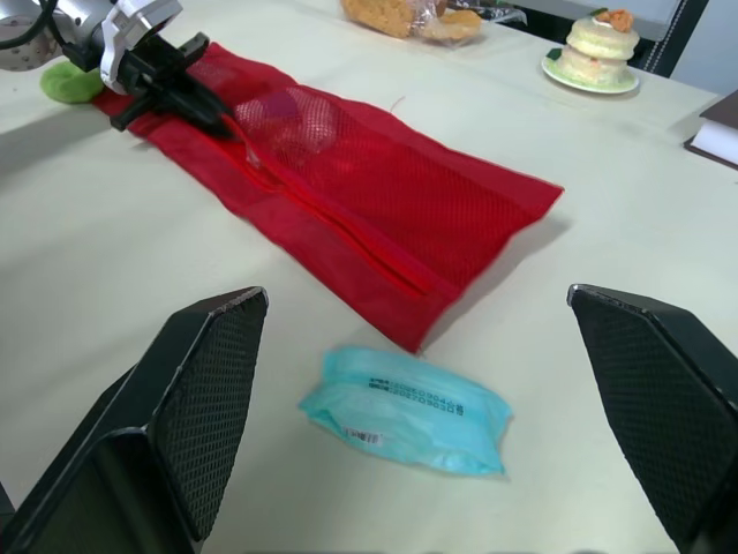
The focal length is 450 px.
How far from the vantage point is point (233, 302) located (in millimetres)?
85

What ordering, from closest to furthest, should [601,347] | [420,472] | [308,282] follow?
[601,347] → [420,472] → [308,282]

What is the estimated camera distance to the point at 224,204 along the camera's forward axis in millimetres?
361

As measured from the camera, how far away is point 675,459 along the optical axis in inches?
2.65

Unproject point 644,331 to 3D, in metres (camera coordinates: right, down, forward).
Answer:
(0.046, 0.009, 0.074)

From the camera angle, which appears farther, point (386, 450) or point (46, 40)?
point (46, 40)

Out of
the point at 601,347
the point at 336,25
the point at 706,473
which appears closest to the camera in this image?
the point at 706,473

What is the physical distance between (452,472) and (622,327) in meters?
0.169

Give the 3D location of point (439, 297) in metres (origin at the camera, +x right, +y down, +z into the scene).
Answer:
(0.044, 0.012, 0.286)

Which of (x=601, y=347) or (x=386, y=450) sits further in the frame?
(x=386, y=450)

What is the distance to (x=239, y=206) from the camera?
0.355 meters

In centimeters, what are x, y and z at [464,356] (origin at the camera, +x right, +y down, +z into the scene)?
(5.6, 4.7, 27.2)

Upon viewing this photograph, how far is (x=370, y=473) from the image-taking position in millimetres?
224

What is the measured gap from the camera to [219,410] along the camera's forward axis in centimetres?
7.3

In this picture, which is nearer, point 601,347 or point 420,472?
point 601,347

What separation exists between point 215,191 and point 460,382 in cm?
25.1

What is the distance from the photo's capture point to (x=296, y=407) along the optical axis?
246 mm

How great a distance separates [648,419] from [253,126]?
1.295 feet

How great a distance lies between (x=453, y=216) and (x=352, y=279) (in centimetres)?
9.3

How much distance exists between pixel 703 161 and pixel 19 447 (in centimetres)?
60.8

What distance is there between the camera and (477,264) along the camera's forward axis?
303mm

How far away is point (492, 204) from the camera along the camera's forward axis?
33.7cm

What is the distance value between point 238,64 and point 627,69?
19.55 inches
